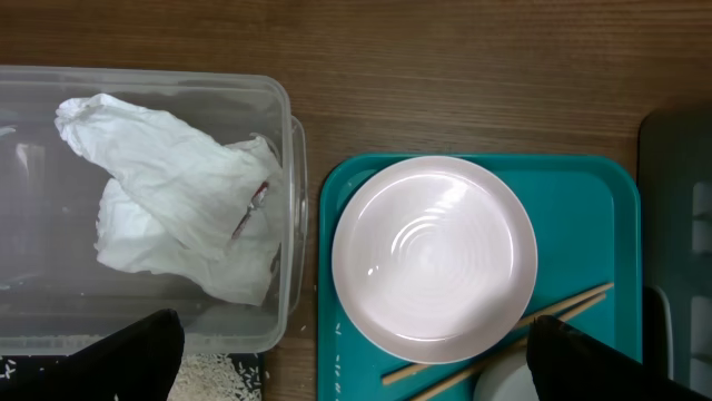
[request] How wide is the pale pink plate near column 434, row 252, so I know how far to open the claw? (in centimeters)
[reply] My estimate is 18.6 centimeters.
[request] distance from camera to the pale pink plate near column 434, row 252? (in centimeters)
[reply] About 34.2 centimeters.
